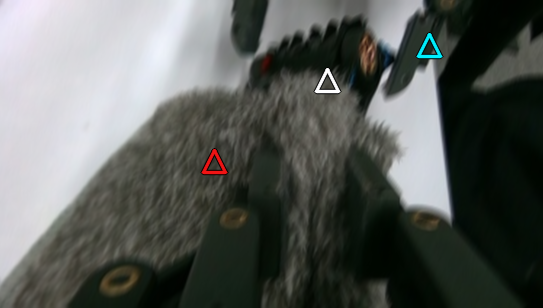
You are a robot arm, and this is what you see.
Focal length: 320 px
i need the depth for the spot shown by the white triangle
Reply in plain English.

The depth is 0.110 m.

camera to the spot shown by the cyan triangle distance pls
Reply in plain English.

Close to 0.142 m.

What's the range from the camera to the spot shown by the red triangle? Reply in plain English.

Estimated at 0.102 m.

